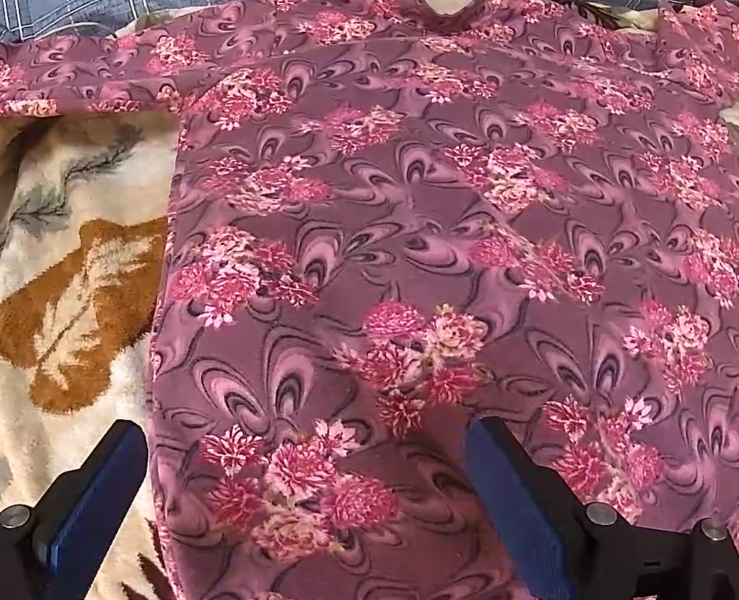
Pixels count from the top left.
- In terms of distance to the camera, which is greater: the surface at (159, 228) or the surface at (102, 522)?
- The surface at (159, 228).
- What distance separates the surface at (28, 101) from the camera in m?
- 0.237 meters.
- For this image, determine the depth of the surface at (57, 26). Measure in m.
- 0.346 meters.
